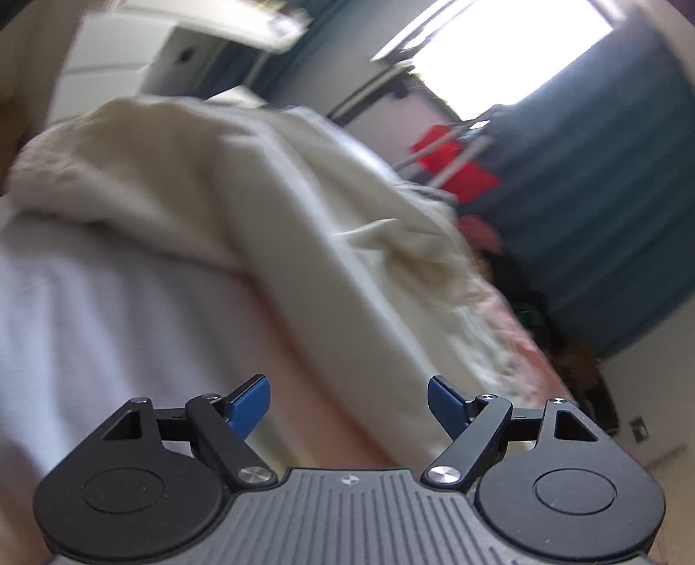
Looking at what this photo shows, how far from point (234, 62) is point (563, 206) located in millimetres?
2076

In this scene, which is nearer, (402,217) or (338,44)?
(402,217)

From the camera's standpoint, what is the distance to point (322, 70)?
1.593 metres

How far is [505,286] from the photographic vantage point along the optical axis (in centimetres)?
139.3

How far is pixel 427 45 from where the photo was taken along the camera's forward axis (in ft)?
4.631

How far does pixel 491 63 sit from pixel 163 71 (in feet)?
5.931

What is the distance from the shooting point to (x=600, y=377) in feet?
5.093

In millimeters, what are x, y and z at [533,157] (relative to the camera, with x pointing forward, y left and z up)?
(1399, -967, 776)

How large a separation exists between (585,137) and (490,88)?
1.976 feet

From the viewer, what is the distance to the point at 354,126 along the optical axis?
1702 mm

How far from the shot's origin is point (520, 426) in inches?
3.32

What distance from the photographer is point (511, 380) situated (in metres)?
0.605

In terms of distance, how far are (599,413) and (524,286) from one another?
1004mm

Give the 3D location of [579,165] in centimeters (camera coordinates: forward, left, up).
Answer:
(131.6, -123.4, 74.9)

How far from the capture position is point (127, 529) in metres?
0.037

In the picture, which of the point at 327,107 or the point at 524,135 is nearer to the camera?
the point at 524,135

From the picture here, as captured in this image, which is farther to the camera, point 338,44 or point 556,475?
point 338,44
